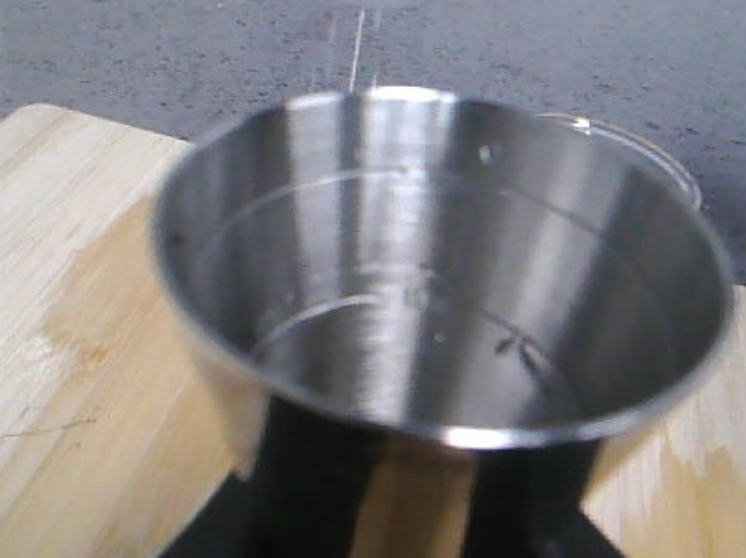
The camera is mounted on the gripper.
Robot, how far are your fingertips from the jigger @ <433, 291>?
Around 3.2 centimetres, I'd say.
